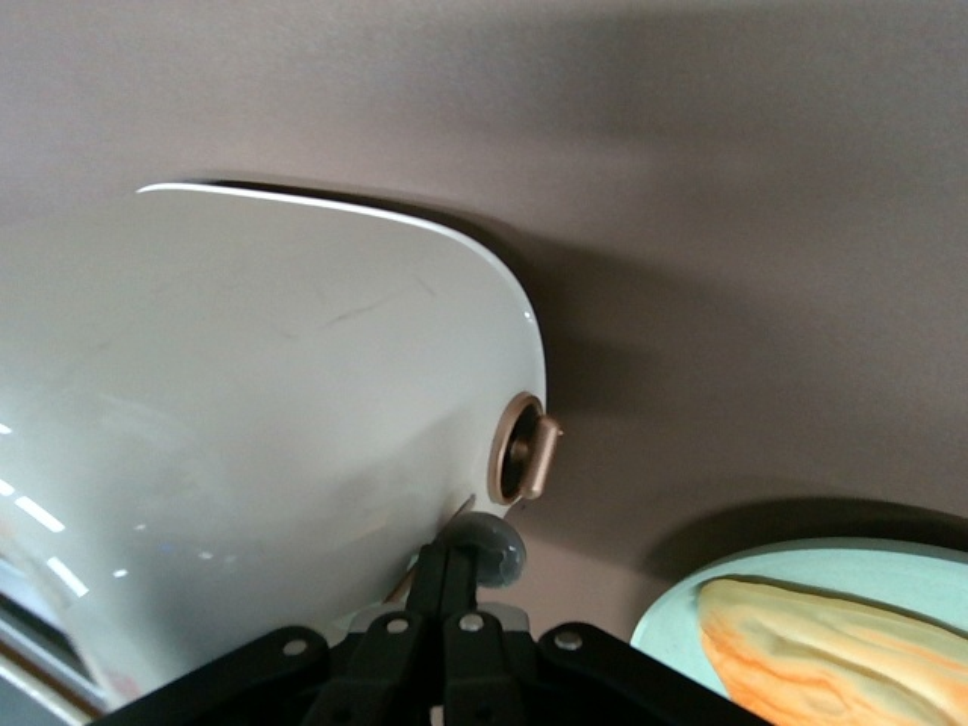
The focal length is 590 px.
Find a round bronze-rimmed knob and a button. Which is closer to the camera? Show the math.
Round bronze-rimmed knob: at (528, 449), depth ~ 19.7 cm
Button: at (492, 549), depth ~ 16.0 cm
Depths: 16.0 < 19.7
Answer: button
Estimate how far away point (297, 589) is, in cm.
12.4
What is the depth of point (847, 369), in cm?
18.4
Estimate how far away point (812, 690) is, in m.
0.199
